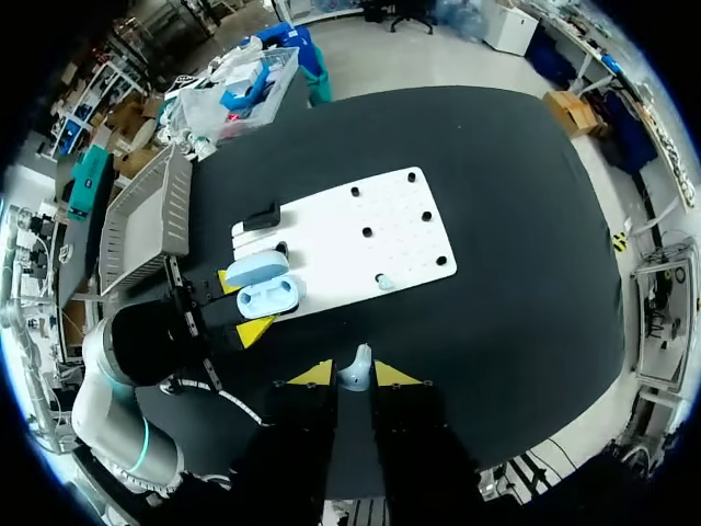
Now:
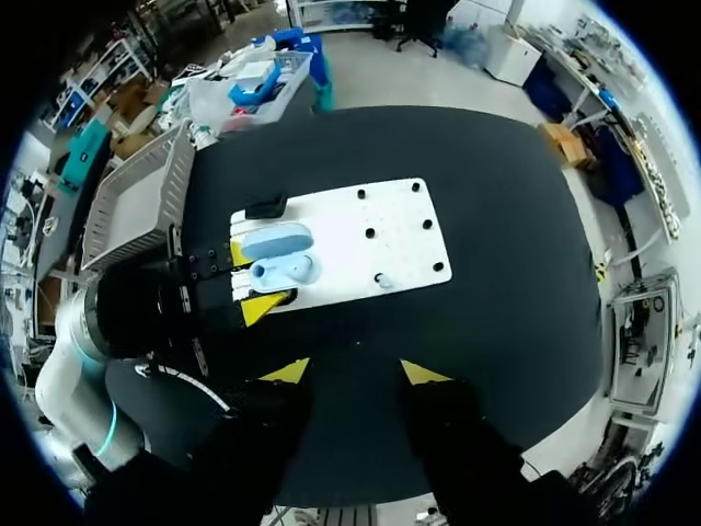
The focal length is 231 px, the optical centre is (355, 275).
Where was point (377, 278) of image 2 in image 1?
[378, 279]
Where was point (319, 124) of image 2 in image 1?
[308, 123]
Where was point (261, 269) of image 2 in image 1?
[247, 296]
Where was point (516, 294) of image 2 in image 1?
[527, 282]
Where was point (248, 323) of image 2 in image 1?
[245, 345]
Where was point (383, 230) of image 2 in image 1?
[381, 228]
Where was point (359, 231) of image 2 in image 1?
[356, 232]
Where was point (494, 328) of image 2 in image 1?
[504, 320]
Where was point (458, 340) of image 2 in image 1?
[466, 334]
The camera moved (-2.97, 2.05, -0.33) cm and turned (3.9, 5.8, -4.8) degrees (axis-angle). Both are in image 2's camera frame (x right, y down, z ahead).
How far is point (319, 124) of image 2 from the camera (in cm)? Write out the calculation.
Match in image 1: (308, 123)
Lens distortion: too large to triangulate
Estimated depth ~ 35.3 cm
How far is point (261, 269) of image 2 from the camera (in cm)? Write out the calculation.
Match in image 1: (247, 296)
Lens distortion: too large to triangulate
Estimated depth ~ 14.9 cm
